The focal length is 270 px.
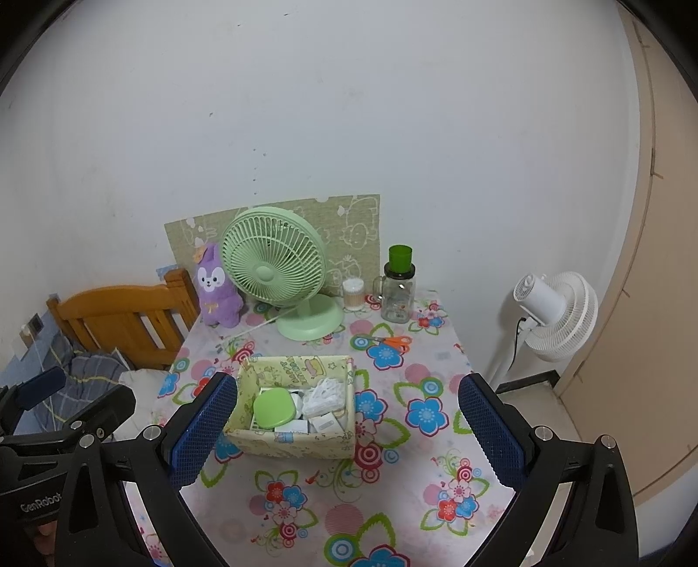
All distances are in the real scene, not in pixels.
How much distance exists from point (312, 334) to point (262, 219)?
0.994ft

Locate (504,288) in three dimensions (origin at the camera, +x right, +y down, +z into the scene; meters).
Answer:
(0.526, -0.035, 0.790)

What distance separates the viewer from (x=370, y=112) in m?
0.50

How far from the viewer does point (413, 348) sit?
1.909 feet

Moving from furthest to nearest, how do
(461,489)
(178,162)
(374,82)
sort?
(178,162)
(374,82)
(461,489)

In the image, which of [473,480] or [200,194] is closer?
[473,480]

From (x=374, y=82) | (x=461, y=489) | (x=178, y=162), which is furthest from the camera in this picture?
(x=178, y=162)

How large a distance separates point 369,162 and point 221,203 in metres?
0.38

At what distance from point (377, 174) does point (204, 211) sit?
44.8 centimetres

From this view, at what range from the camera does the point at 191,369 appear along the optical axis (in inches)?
21.82

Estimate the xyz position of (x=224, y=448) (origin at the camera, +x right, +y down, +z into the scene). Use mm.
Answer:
(-223, 271, 395)

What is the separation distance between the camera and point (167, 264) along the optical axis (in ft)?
2.22

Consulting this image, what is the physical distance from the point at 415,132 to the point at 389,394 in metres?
0.58

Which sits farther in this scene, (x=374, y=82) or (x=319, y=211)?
(x=319, y=211)

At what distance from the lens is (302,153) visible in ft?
1.80

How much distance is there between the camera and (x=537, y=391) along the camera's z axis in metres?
1.15

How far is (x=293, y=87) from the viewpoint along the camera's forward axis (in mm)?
449

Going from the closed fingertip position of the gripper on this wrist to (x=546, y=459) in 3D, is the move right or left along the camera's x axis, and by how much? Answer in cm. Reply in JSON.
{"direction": "right", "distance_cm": 5.5}

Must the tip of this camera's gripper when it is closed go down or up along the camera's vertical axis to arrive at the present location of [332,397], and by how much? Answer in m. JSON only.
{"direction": "down", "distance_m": 0.126}

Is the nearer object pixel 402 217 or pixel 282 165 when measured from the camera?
pixel 282 165

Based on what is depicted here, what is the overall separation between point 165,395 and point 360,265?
0.60 metres

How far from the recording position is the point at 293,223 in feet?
1.41

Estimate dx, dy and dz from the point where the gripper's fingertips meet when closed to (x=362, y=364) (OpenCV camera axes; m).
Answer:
(0.030, 0.102, 0.426)

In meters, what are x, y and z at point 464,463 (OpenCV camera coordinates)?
(0.193, 0.271, 0.350)

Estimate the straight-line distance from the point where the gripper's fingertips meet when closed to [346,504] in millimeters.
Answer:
332

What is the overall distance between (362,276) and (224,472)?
1.926ft

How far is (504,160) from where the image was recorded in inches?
21.85
